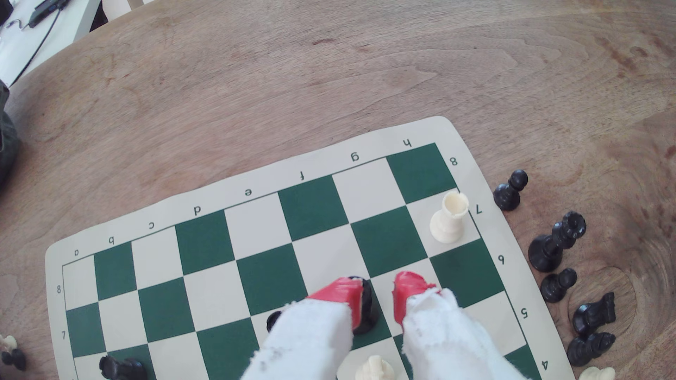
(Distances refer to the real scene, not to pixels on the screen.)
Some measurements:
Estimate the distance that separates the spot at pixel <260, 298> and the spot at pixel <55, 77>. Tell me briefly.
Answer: That's roughly 359 mm.
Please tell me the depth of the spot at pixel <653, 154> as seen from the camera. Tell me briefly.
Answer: Roughly 289 mm.
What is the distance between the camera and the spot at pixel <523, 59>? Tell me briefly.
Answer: Roughly 334 mm from the viewpoint.
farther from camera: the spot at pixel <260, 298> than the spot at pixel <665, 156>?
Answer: no
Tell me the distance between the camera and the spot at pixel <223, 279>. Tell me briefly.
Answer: Close to 250 mm.
